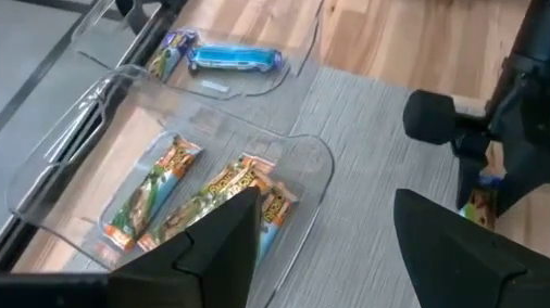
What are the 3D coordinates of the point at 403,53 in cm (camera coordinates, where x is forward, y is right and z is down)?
(44.7, 16.9, -13.2)

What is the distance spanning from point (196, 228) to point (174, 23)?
0.533 m

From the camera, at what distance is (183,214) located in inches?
14.66

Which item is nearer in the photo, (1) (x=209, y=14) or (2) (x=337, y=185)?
(2) (x=337, y=185)

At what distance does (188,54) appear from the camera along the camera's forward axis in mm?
499

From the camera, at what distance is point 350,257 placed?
34.3 cm

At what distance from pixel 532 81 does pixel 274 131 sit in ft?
0.864

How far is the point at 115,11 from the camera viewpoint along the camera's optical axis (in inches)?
19.10

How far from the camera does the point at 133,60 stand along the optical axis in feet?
1.646

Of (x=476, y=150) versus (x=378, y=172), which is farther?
(x=378, y=172)

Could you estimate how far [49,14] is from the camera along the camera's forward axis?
2041 mm

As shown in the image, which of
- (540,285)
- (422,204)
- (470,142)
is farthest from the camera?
(470,142)

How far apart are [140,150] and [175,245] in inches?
15.77

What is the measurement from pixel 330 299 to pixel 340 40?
0.329 meters

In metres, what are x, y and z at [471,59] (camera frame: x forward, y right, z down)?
(0.426, 0.250, -0.121)

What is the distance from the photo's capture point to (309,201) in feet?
1.236

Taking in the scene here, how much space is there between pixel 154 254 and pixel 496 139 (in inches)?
11.85

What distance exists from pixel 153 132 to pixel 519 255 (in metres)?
0.438

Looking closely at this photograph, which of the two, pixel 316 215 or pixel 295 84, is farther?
pixel 295 84

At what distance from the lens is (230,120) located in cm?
44.2

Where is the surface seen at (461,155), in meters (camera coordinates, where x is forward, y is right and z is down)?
(0.298, 0.164, 0.001)

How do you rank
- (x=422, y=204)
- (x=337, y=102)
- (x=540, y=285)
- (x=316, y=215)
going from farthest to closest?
(x=337, y=102) → (x=316, y=215) → (x=422, y=204) → (x=540, y=285)

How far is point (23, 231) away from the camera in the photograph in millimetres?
407
